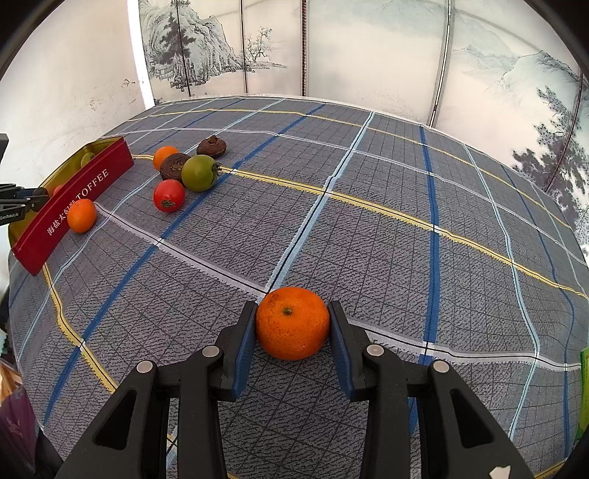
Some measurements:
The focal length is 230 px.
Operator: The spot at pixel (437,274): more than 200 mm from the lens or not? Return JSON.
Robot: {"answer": false}
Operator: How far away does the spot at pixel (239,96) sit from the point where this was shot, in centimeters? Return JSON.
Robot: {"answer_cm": 49.2}
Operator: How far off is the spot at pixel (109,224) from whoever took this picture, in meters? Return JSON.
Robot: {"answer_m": 0.183}
